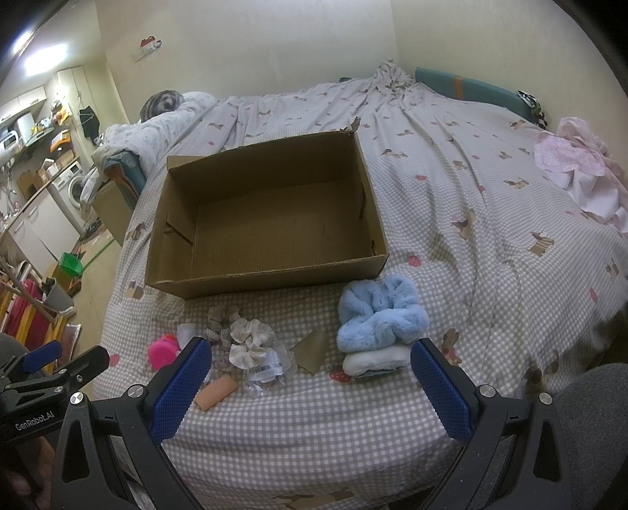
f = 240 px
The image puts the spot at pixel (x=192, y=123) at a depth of 0.79 metres.
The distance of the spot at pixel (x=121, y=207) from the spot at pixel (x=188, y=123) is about 0.45 metres.
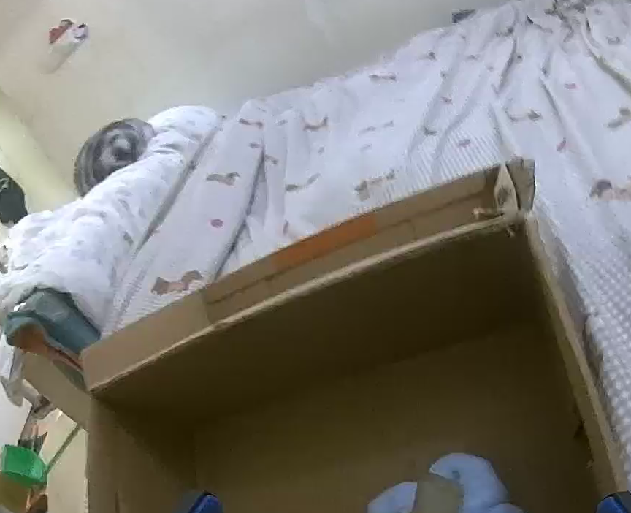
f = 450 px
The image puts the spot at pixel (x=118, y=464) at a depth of 0.26 metres.
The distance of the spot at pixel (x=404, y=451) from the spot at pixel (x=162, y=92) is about 1.67 metres.
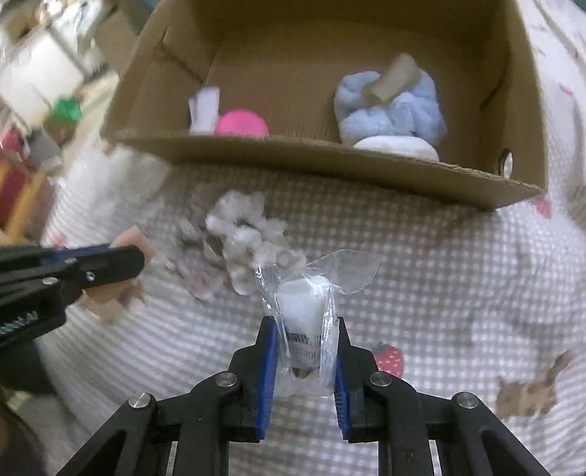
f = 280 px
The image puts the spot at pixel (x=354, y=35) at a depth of 0.21 metres.
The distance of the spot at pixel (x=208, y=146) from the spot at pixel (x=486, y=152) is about 0.20 metres.
